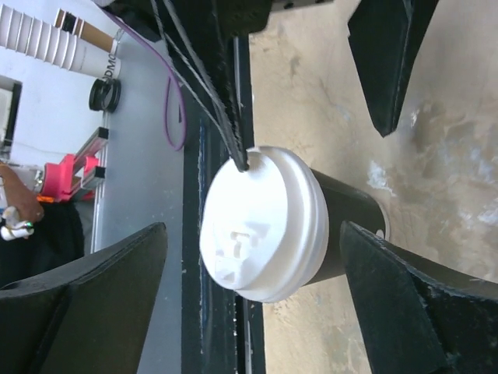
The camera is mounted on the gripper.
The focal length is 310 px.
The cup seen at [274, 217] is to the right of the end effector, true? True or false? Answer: true
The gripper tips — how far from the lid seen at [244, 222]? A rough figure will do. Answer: Around 2 cm, I'd say.
